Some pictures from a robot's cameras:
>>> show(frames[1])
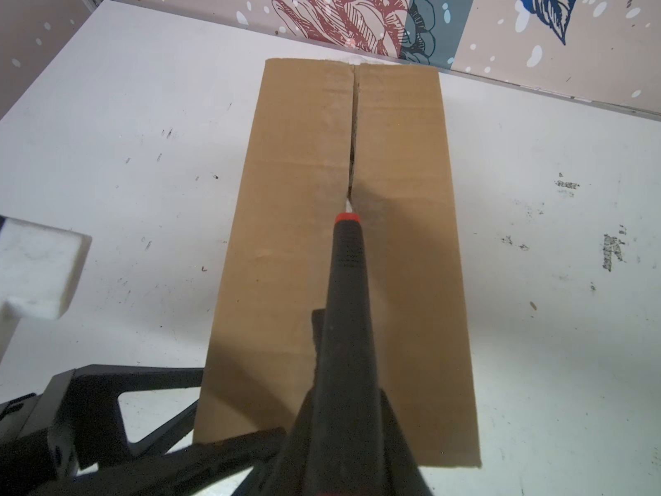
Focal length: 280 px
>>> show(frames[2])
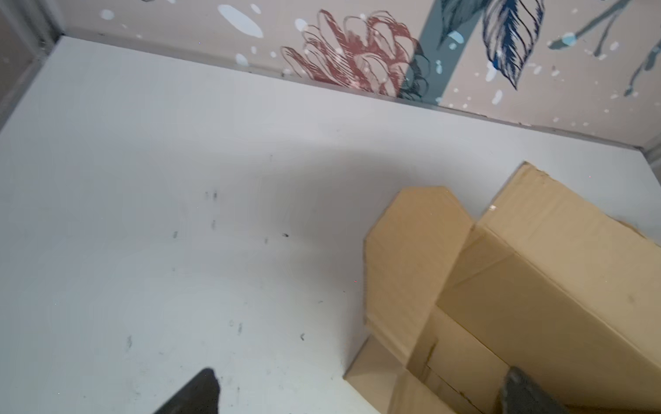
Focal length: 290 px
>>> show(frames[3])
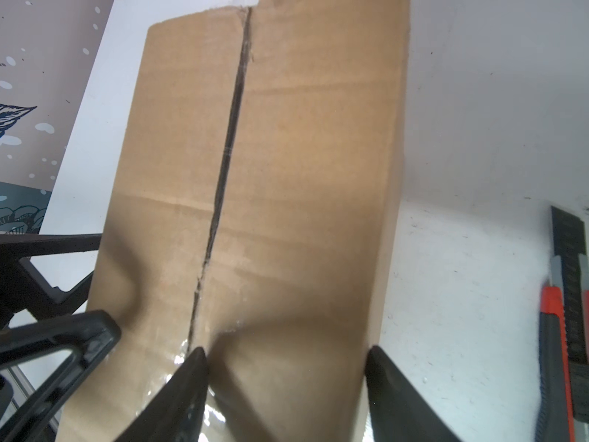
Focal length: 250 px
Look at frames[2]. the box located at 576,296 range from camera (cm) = 22
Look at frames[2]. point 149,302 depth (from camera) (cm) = 32
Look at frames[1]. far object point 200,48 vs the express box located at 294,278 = point 200,48
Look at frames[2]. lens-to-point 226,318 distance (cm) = 32
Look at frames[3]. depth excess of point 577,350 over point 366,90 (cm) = 9
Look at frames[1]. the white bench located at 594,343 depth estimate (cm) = 29
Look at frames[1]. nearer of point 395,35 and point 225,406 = point 225,406
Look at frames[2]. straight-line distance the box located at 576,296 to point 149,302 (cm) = 39
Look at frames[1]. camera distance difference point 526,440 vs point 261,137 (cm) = 7
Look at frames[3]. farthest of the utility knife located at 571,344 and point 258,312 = utility knife located at 571,344
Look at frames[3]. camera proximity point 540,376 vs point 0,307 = point 0,307
